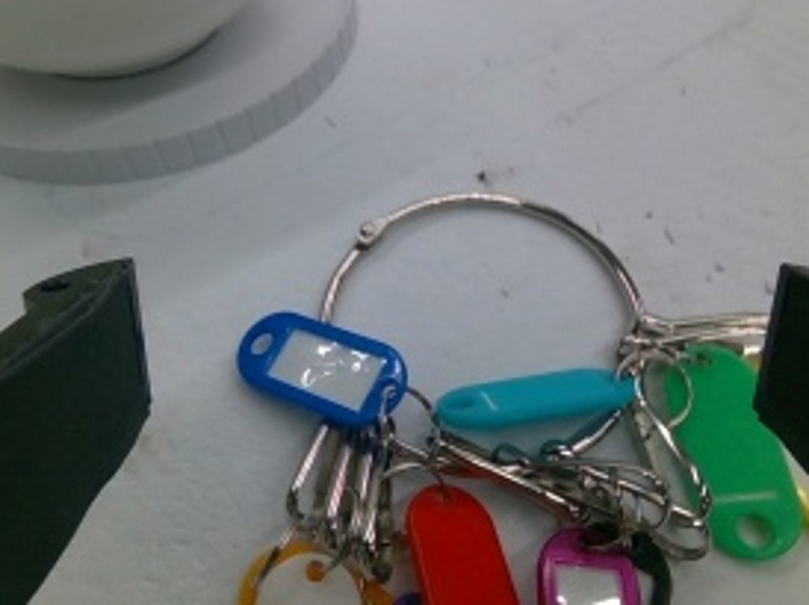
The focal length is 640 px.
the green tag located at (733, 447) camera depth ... 14.6 centimeters
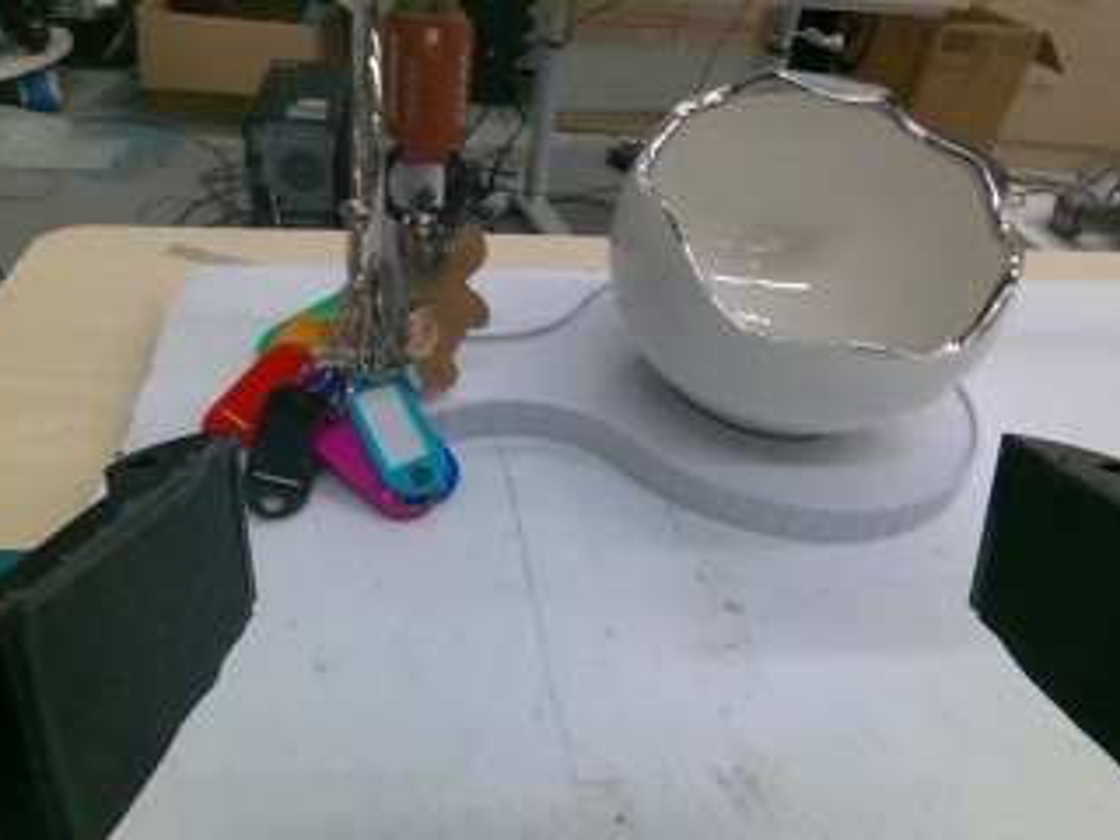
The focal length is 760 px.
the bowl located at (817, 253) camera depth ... 30.9 centimeters
